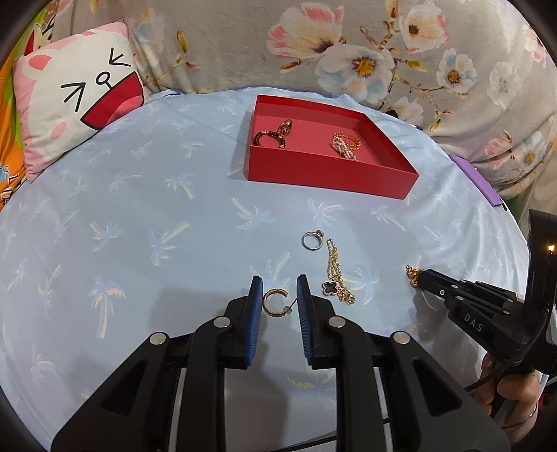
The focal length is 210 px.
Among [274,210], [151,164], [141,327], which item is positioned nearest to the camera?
[141,327]

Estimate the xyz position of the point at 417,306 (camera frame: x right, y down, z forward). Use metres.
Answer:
(0.141, 0.082, 0.172)

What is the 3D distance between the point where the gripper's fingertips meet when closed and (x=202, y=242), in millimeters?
93

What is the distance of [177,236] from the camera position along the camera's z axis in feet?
0.615

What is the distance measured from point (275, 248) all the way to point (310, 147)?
0.723 ft

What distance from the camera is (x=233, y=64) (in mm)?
431

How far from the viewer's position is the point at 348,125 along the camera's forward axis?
1.415ft

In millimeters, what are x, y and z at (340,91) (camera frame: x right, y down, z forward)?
(176, -380, 506)

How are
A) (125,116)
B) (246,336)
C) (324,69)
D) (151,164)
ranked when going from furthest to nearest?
(324,69) > (125,116) > (151,164) > (246,336)

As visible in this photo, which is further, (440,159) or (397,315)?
(440,159)

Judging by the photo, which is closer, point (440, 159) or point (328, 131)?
point (328, 131)

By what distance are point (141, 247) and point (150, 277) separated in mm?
36

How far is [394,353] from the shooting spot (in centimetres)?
5.3

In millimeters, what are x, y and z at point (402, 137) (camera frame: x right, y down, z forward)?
(315, -225, 446)

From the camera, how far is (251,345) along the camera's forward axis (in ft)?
0.223

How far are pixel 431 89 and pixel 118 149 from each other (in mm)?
807

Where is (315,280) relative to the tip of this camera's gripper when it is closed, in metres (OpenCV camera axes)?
(0.032, 0.013, 0.051)

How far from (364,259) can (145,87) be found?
27.13 inches

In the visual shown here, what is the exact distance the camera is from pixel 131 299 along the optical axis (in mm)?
137

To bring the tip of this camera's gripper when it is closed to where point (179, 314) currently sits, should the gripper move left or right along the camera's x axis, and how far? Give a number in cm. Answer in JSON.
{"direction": "left", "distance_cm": 7.5}

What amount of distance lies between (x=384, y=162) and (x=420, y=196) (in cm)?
9.2

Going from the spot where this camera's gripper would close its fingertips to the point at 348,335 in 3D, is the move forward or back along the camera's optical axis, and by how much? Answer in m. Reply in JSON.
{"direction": "back", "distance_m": 0.066}

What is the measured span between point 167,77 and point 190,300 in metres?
0.594

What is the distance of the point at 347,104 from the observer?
0.482 meters

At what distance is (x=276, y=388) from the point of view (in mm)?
116

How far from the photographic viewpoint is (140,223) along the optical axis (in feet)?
0.619

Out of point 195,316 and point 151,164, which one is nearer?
point 195,316
